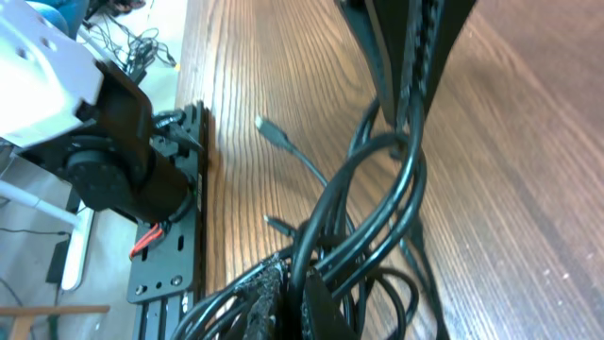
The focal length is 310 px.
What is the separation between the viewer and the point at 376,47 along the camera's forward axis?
0.136 meters

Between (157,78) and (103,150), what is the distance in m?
2.263

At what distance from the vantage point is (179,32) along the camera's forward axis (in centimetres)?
246.9

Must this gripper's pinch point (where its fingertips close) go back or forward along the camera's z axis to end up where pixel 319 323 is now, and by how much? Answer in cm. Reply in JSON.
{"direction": "back", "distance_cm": 3.6}

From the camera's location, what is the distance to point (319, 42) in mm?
434

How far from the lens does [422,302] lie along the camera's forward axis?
0.752ft

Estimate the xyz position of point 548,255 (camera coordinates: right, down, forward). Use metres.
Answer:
(0.181, 0.063, 0.221)

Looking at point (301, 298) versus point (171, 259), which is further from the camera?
point (171, 259)

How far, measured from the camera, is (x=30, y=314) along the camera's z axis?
999 mm

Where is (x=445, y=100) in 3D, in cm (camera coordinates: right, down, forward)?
(15.2, -7.1, 31.8)

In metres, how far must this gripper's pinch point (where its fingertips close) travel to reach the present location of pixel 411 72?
0.086

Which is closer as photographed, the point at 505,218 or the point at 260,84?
the point at 505,218

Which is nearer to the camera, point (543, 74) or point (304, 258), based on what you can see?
point (304, 258)

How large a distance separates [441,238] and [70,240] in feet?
5.956

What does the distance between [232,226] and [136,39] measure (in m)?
2.898

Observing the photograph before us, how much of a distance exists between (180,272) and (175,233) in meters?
0.041

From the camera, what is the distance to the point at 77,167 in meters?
0.211

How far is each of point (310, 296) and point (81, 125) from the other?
0.646 feet

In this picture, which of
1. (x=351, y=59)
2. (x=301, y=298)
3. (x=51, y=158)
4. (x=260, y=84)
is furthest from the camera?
(x=260, y=84)

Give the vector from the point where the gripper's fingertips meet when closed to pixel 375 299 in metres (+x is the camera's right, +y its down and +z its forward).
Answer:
(0.060, 0.069, 0.145)

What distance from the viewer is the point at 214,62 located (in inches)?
19.29

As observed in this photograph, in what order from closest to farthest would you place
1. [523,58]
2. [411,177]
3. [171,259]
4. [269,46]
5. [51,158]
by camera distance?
[411,177] < [51,158] < [171,259] < [523,58] < [269,46]

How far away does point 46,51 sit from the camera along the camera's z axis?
0.565 ft

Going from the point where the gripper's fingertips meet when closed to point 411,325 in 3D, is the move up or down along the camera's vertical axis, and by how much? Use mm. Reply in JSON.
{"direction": "down", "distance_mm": 81}

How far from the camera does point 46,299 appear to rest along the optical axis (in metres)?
1.371

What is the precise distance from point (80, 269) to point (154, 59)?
5.311 feet

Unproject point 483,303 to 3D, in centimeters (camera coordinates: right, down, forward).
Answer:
(13.2, 9.7, 21.8)
